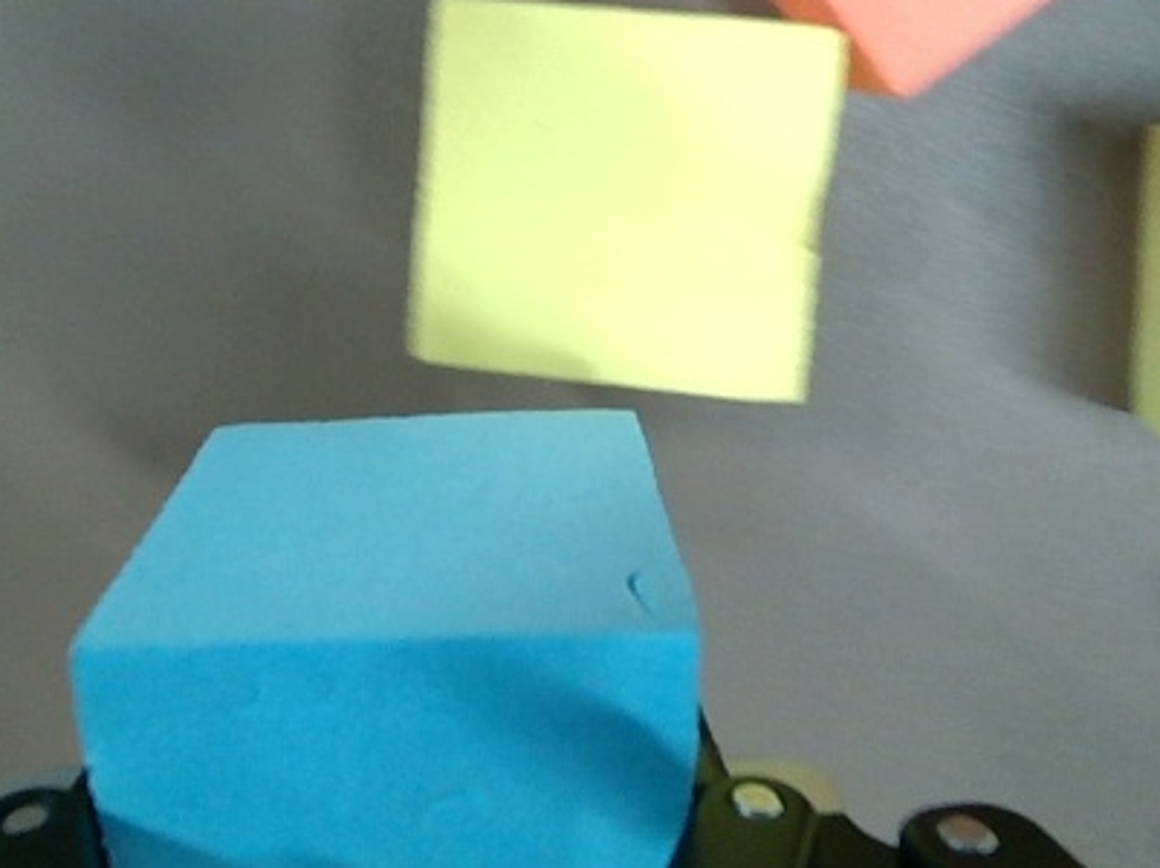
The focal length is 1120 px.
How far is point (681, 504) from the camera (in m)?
0.243
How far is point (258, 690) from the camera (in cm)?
10.4
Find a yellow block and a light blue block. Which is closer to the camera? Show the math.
Yellow block: pixel (623, 163), depth ≈ 17.1 cm
Light blue block: pixel (386, 669), depth ≈ 10.3 cm
Compare the depths: 10.3 < 17.1
Closer: light blue block
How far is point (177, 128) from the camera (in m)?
0.241
